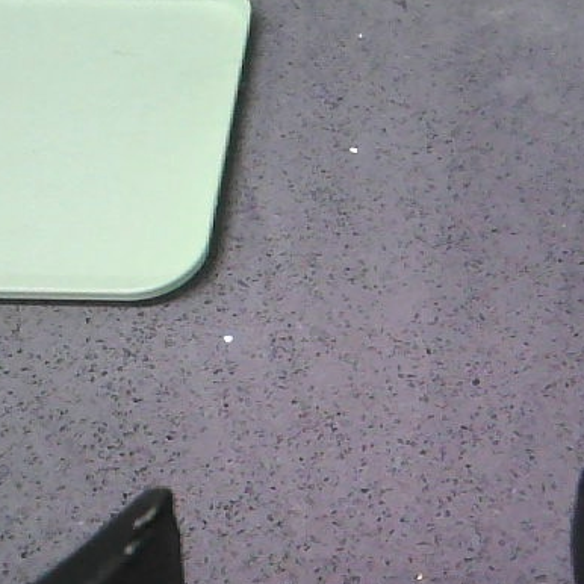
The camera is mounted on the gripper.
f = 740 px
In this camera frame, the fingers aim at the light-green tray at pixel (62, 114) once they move up.
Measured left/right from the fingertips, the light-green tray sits 18.6cm left.
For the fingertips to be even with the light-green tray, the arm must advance 35.8cm.
